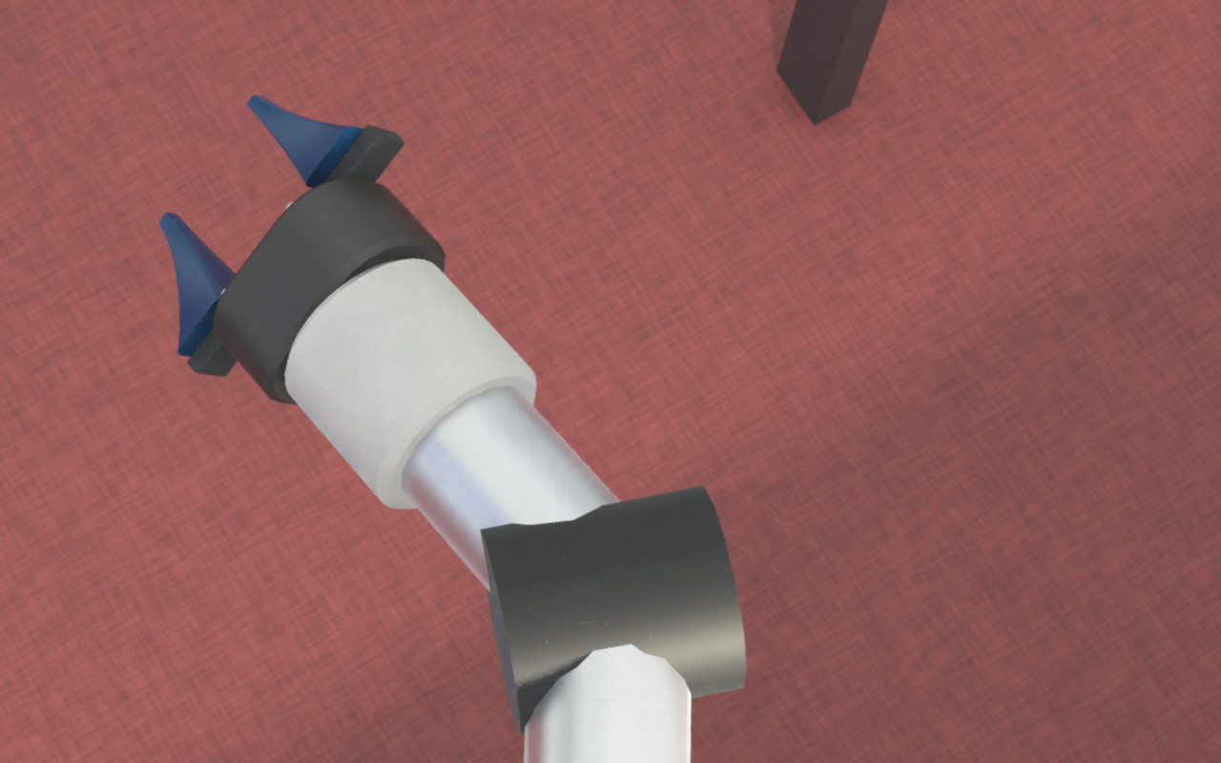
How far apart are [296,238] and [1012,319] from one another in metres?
1.162

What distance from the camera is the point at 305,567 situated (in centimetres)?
179.7

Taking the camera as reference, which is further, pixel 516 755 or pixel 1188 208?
pixel 1188 208

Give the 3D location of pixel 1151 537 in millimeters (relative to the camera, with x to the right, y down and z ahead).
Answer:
(379, 109, 1838)

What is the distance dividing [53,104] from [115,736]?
1.515ft

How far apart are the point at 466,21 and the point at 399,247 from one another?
1.164m

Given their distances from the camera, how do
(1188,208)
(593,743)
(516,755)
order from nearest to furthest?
(593,743) < (516,755) < (1188,208)

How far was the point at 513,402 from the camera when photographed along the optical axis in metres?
0.766

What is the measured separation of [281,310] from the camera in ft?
2.568

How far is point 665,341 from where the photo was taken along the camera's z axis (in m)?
1.860

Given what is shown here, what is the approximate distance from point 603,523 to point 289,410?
1.117 meters

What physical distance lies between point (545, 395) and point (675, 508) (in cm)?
110.8

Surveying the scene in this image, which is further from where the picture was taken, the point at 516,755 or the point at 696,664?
the point at 516,755

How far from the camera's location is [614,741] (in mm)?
711

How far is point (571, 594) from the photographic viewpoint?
0.721m

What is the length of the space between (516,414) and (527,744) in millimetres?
97

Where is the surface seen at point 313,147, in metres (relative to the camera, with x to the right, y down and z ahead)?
(-0.091, -0.071, 0.800)

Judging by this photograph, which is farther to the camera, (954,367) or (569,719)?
(954,367)

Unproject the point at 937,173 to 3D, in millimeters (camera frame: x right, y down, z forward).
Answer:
(238, -152, 1910)

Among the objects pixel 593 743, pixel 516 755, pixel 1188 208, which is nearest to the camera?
pixel 593 743

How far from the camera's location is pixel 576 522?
2.421 feet

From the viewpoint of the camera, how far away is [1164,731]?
1.797 m

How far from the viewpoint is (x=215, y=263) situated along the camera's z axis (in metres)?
0.829
